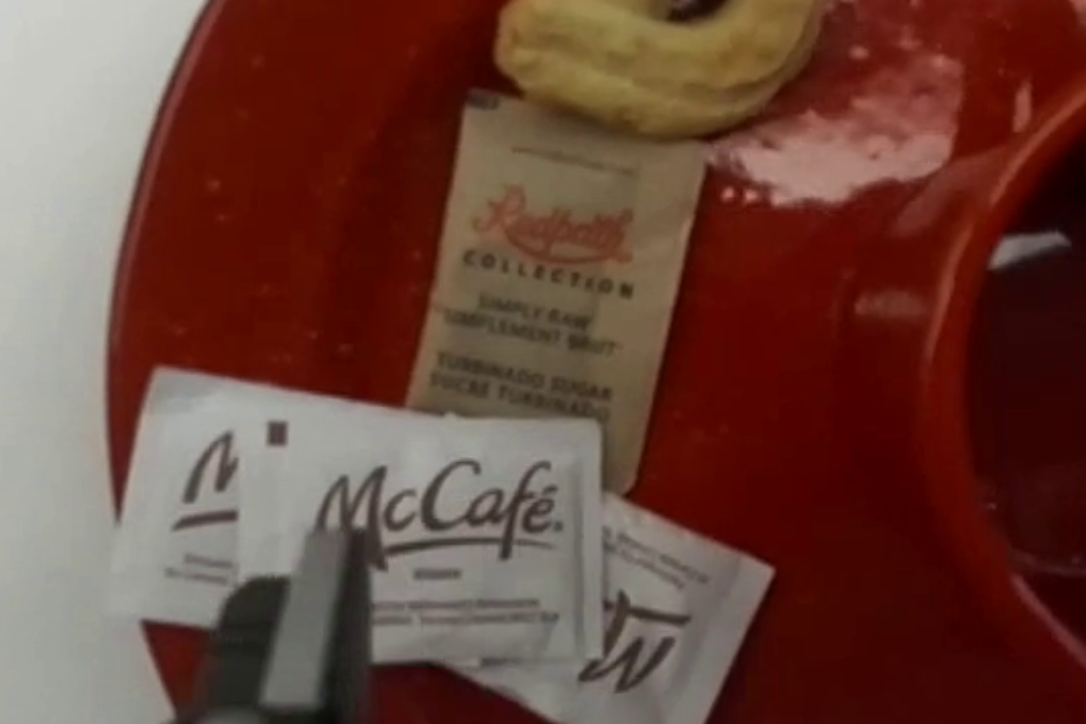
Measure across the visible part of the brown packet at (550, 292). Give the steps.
True span ≈ 5.2 cm
Edges: (523, 417), (587, 125)
Apparent span = √((587 - 523)² + (417 - 125)²) = 299 px
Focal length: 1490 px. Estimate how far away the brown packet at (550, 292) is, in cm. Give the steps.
Distance = focal length · true span / apparent span = 1490 · 5.2 / 299 = 25.9 cm
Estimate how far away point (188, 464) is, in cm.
25.0
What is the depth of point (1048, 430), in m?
0.263
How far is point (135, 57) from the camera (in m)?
0.268
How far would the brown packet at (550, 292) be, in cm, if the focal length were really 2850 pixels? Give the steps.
Distance = focal length · true span / apparent span = 2850 · 5.2 / 299 = 49.6 cm
